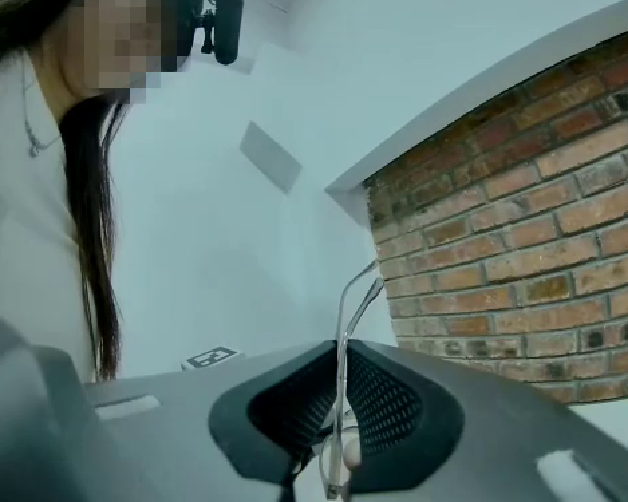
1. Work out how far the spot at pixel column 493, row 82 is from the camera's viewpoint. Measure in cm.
approx. 23.0 cm
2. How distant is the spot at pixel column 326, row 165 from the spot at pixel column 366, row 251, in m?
approx. 0.299 m
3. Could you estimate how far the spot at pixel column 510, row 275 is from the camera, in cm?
approx. 30.3 cm
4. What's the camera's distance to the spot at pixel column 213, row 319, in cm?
approx. 51.3 cm
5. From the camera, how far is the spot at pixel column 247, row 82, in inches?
approx. 28.6 in
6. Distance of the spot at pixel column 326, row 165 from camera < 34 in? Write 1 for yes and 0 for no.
1
